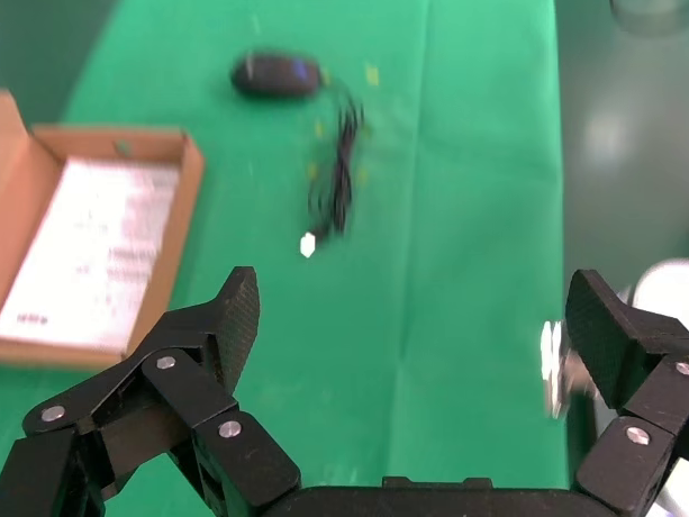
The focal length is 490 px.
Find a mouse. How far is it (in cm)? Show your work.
Location: (273, 74)
Edges: (232, 74), (320, 74)
Span in pixels = 320 - 232 = 88 px
Physical span ≈ 10.6 cm
Distance = focal length * physical span / span in pixels = 490 * 10.6 / 88 = 59.0 cm
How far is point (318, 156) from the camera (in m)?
0.551
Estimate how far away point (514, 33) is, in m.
0.625
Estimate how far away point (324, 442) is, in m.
0.419
